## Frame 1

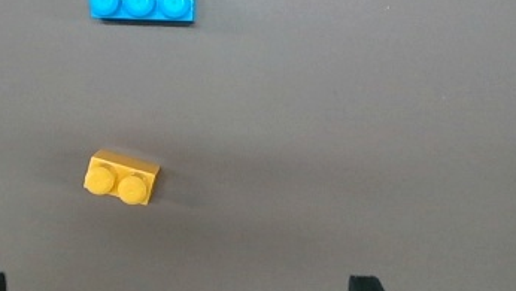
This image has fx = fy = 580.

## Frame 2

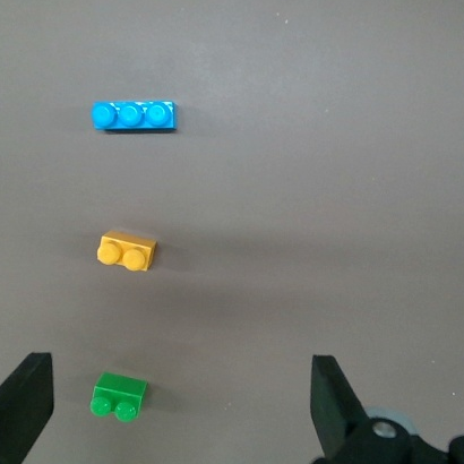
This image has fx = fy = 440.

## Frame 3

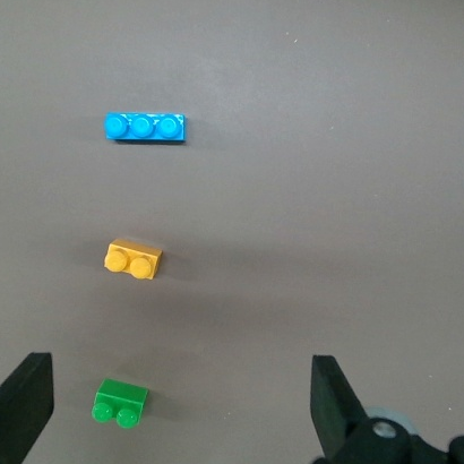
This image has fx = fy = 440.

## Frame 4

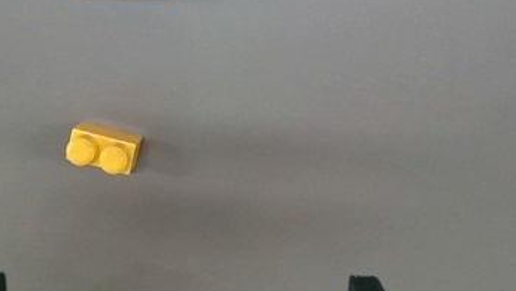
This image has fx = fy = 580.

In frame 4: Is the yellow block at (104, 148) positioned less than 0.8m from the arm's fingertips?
Yes
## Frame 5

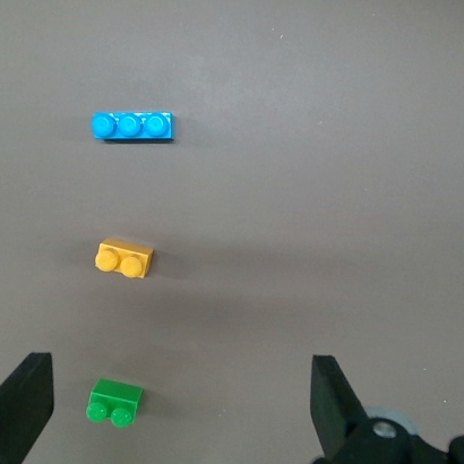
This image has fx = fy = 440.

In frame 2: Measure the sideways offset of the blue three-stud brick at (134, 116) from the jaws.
0.080m to the left, approximately.
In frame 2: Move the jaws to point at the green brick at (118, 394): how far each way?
About 0.110m to the left and 0.222m down.
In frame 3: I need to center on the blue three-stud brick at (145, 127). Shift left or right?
Left, that's it.
